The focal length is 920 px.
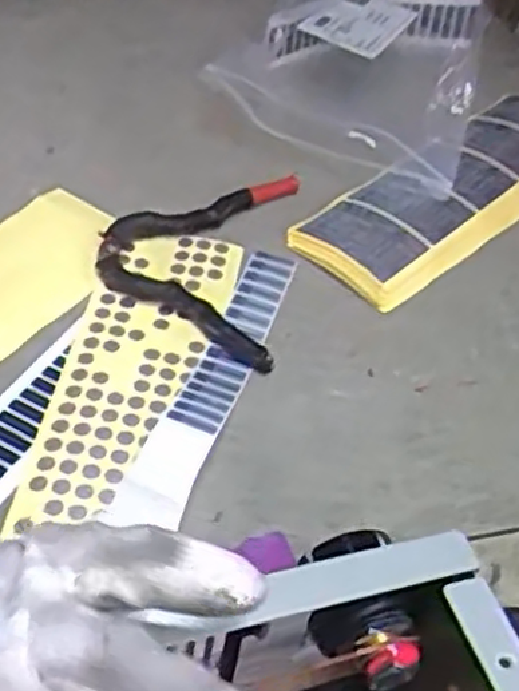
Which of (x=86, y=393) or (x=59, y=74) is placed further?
(x=59, y=74)

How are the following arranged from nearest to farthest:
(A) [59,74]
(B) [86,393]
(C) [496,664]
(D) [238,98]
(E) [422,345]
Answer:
(C) [496,664]
(B) [86,393]
(E) [422,345]
(D) [238,98]
(A) [59,74]

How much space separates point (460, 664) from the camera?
0.37 m

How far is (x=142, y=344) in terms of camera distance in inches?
21.53

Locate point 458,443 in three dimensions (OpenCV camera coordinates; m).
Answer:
(0.113, 0.056, 0.532)

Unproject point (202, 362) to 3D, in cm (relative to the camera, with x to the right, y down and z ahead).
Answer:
(-3.4, 1.0, 54.4)

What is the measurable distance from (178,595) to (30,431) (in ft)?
0.91

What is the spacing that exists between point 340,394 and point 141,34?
46.4cm

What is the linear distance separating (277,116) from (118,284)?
19.0cm

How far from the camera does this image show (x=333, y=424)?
534 mm

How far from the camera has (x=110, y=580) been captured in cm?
23.8

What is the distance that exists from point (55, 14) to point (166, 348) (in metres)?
0.43

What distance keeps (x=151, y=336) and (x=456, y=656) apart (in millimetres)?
269

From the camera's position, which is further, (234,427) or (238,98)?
(238,98)

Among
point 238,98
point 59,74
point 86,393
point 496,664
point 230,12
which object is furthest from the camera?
point 230,12

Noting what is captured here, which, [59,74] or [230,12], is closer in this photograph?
[59,74]

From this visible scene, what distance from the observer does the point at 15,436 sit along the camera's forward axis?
0.49 meters

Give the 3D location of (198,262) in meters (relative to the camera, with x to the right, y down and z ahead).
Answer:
(-0.041, -0.055, 0.616)

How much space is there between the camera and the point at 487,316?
619mm

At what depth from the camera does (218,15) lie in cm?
88.6

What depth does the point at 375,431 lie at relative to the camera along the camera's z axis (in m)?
0.53

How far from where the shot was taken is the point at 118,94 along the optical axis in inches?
30.12

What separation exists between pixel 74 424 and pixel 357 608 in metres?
0.24
